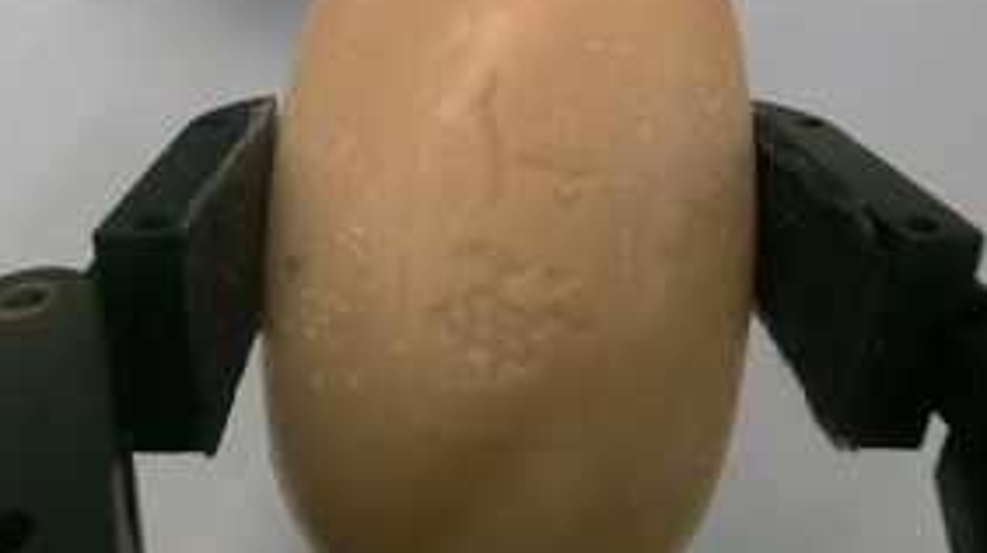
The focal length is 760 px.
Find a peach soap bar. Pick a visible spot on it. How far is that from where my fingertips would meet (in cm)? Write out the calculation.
Where the fingertips would meet: pixel (488, 139), depth ≈ 10.8 cm
Peach soap bar: pixel (509, 267), depth ≈ 7.4 cm
Ahead = object depth - fingertip depth = 7.4 - 10.8 = -3.4 cm
Right of the fingertips ≈ 0.1 cm
Down from the fingertips ≈ 1.4 cm
Total distance = sqrt(ahead^2 + right^2 + down^2) = sqrt((-3.4)^2 + 0.1^2 + 1.4^2) = 3.7 cm
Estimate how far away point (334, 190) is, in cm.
7.8
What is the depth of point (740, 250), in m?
0.085
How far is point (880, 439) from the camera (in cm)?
7.6
